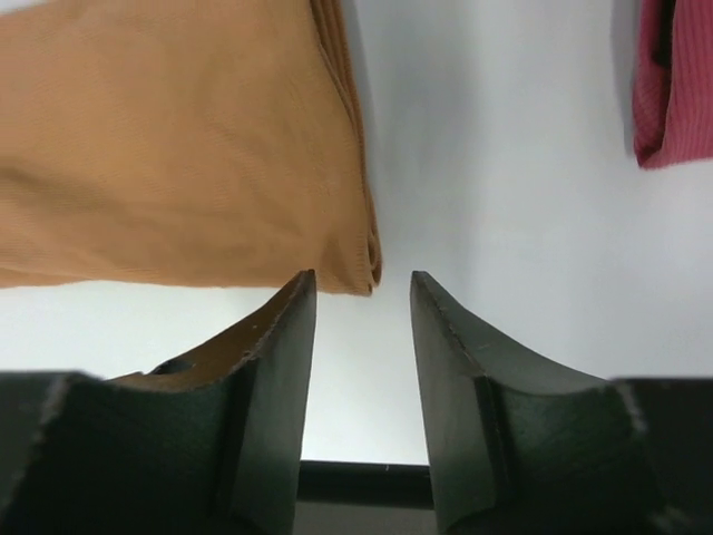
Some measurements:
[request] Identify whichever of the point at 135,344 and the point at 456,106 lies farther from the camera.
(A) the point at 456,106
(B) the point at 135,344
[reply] (B)
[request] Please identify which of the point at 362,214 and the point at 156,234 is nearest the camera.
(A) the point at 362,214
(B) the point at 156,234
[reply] (A)
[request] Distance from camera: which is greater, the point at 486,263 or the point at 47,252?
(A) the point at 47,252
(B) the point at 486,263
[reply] (A)
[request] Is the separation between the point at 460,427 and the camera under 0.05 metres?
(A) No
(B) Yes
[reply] (A)
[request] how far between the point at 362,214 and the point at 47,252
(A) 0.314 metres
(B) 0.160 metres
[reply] (B)
